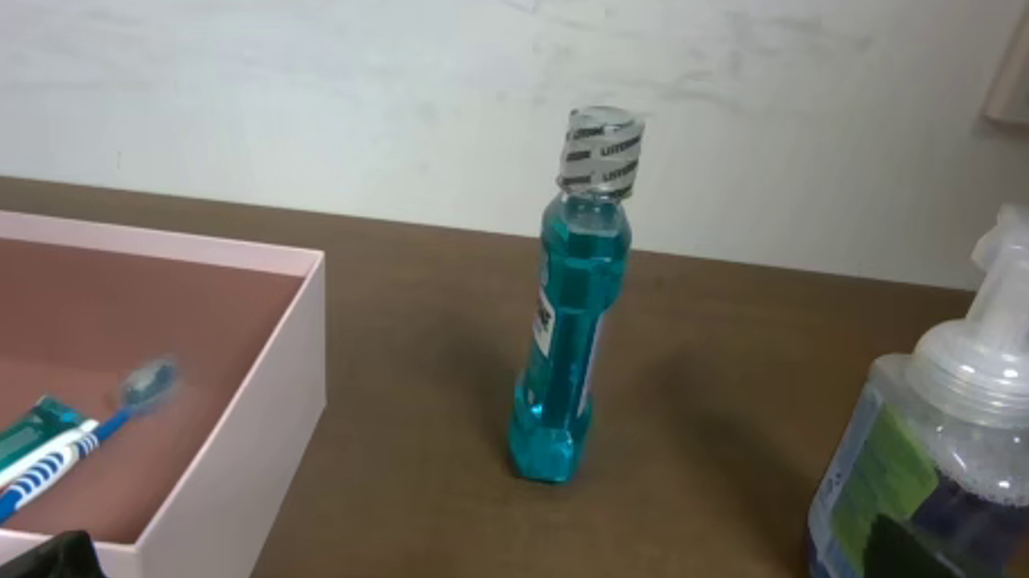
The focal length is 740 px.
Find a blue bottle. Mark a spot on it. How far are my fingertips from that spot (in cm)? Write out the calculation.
Where the fingertips would meet: at (452, 571), depth: about 9.5 cm
Blue bottle: at (583, 222), depth: about 30.0 cm
Ahead = object depth - fingertip depth = 30.0 - 9.5 = 20.5 cm
Right of the fingertips: about 5.3 cm
Down from the fingertips: about -6.7 cm
Straight-line distance = sqrt(ahead^2 + right^2 + down^2) = sqrt(20.5^2 + 5.3^2 + (-6.7)^2) = 22.2 cm
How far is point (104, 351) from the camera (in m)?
0.401
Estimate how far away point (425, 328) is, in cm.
48.1
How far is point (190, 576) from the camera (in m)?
0.232
